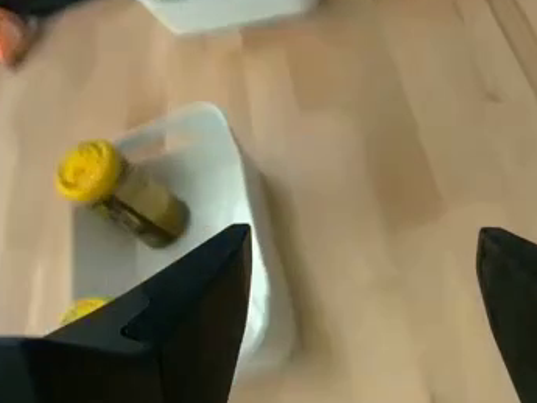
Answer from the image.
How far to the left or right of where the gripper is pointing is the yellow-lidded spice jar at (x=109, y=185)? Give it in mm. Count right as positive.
-150
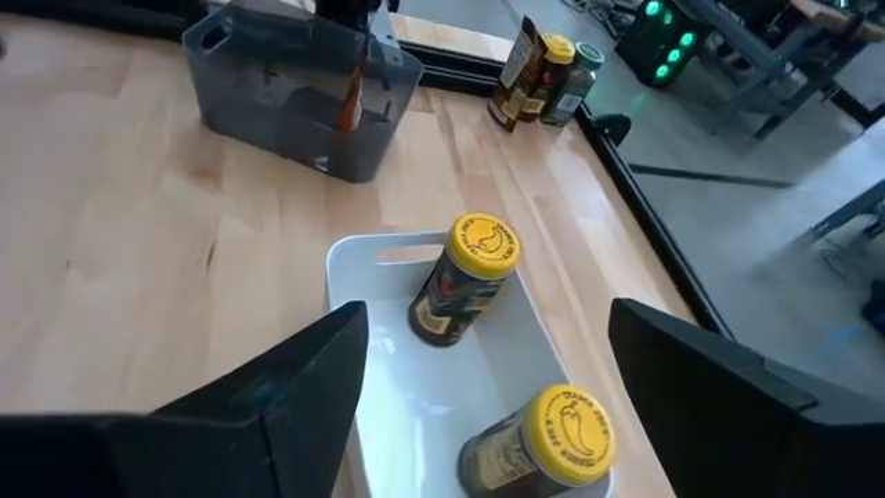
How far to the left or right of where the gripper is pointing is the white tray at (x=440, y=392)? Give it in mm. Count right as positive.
-11
